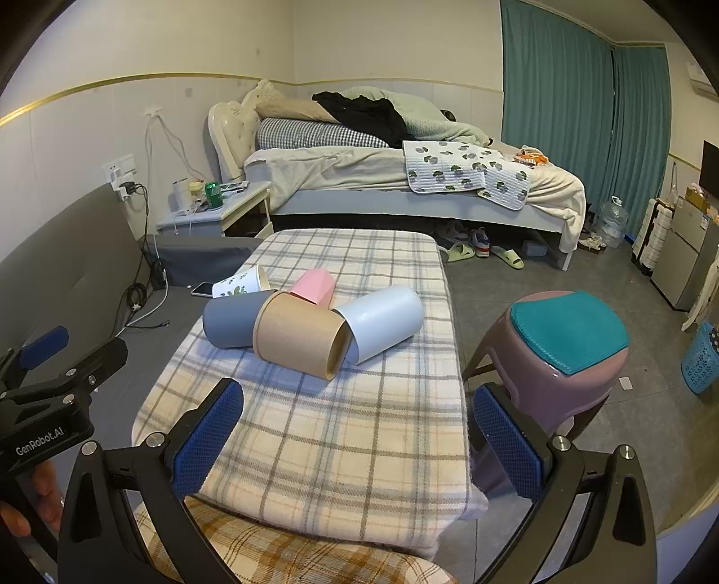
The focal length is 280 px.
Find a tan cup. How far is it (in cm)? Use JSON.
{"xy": [298, 335], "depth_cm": 27.6}
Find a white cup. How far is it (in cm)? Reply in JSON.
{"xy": [253, 278], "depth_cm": 37.4}
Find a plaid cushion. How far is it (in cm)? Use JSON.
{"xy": [278, 132], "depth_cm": 137.8}
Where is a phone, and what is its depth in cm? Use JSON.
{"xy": [203, 290], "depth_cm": 79.3}
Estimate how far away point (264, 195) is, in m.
1.270
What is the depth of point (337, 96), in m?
1.383
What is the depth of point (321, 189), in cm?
134.5
